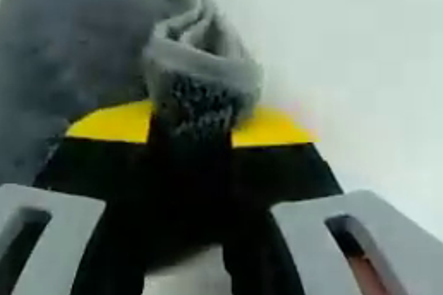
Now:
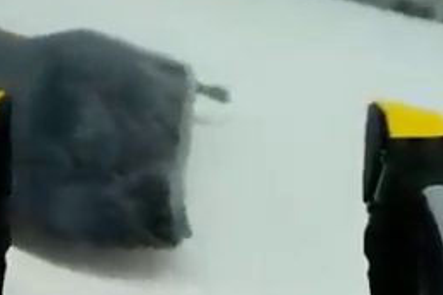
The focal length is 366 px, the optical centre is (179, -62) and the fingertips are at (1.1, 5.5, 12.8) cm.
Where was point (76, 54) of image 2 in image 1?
out of view
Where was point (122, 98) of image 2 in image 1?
out of view
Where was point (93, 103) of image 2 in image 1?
[69, 28]
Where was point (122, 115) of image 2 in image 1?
[104, 10]
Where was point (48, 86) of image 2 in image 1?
[20, 53]
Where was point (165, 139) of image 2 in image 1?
[166, 4]
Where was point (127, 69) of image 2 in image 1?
out of view
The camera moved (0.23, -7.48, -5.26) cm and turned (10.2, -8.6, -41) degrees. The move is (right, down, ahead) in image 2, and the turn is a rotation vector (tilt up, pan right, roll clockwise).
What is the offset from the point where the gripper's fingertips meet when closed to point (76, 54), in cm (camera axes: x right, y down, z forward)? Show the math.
Same point in image 1: out of view, so can't triangulate
Depth ≈ 25.7 cm
Right of the camera ≈ -7.7 cm
Down from the camera ≈ 8.7 cm
From the fingertips = (right, down, depth) - fingertips = (-7.7, 8.7, 25.7) - (1.1, 5.5, 12.8) = (-8.8, 3.2, 12.9) cm
Would closing now pinch that exact spot? no
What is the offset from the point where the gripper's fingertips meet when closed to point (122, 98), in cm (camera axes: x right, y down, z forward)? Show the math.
Same point in image 1: out of view, so can't triangulate
Depth ≈ 22.0 cm
Right of the camera ≈ -3.7 cm
Down from the camera ≈ 10.5 cm
From the fingertips = (right, down, depth) - fingertips = (-3.7, 10.5, 22.0) - (1.1, 5.5, 12.8) = (-4.8, 5.0, 9.2) cm
Would closing now pinch that exact spot? no
